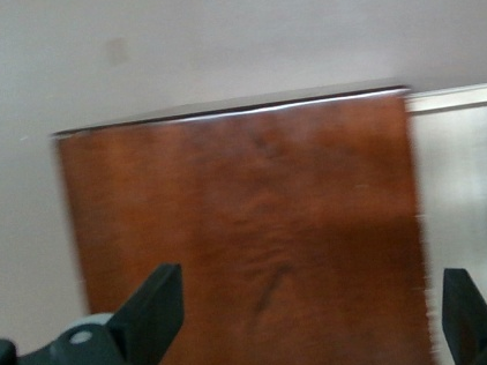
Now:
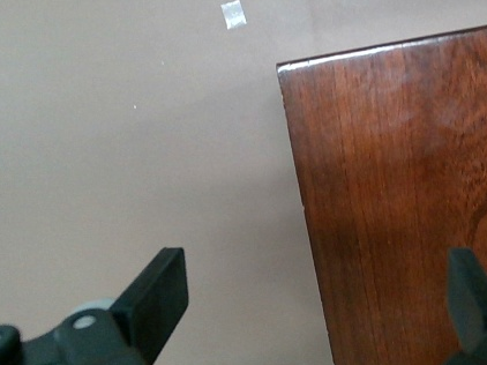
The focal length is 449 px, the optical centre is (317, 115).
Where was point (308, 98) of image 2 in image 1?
[83, 170]
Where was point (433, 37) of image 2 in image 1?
[214, 113]
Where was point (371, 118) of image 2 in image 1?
[145, 195]
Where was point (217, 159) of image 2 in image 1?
hidden
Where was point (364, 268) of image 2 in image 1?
hidden
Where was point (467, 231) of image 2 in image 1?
[247, 322]
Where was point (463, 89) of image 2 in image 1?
[241, 172]
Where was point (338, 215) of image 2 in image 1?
[114, 291]
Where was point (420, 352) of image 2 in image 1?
out of view
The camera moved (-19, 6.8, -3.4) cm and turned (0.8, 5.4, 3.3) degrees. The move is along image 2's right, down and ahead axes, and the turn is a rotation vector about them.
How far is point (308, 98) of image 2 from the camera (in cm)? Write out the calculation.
Same point in image 1: (83, 170)
Lens distortion: small
Without the rotation = (83, 170) rotated by (-0.8, -5.4, -3.3) degrees = (30, 195)
Parallax in x = 30 - 308 = -278 px
Pixels from centre = 30 - 317 = -287 px
Depth = (focal length × move right - pixels from centre × move ahead) / parallax = (449 × (-19) - (-287) × (-3.4)) / (-278) = (-8531 - 975.8) / (-278) = -9506.8 / (-278) = 34.2 cm
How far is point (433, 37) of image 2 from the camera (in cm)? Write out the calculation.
Same point in image 1: (214, 113)
Lens distortion: small
Without the rotation = (214, 113) rotated by (-0.8, -5.4, -3.3) degrees = (169, 127)
Parallax in x = 169 - 433 = -264 px
Pixels from centre = 169 - 317 = -148 px
Depth = (focal length × move right - pixels from centre × move ahead) / parallax = (449 × (-19) - (-148) × (-3.4)) / (-264) = (-8531 - 503.2) / (-264) = -9034.2 / (-264) = 34.2 cm
